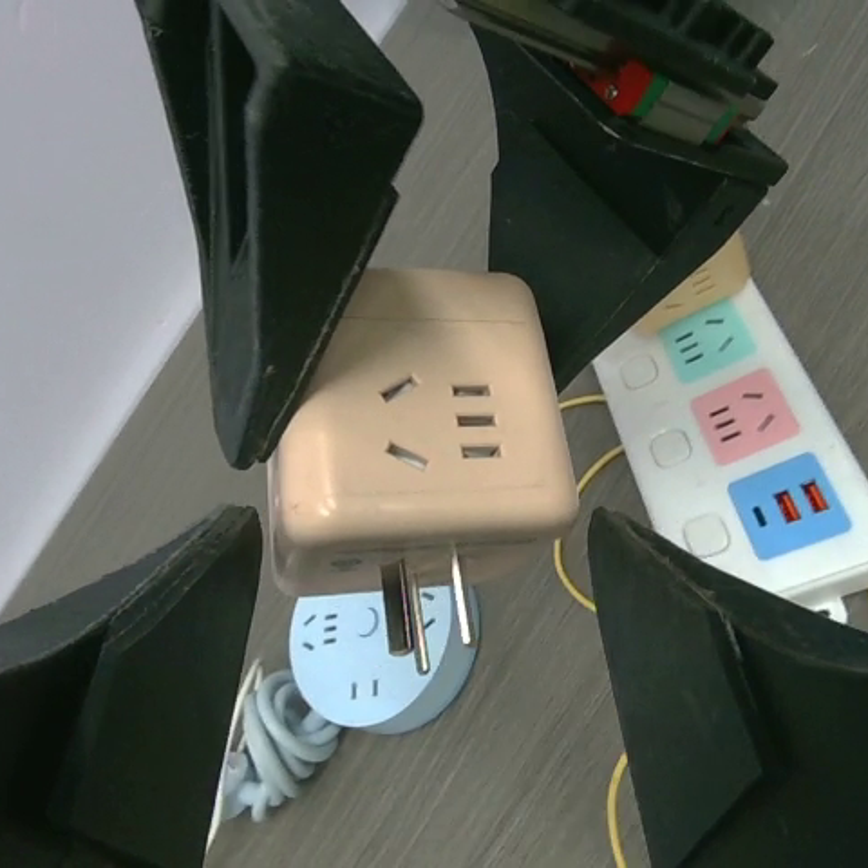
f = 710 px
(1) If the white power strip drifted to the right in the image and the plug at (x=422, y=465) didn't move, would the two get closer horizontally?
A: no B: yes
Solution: A
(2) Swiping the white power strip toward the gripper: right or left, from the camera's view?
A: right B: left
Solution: B
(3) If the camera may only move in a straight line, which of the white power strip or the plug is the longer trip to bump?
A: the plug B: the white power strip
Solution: B
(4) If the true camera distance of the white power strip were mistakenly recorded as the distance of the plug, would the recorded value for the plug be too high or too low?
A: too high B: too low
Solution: A
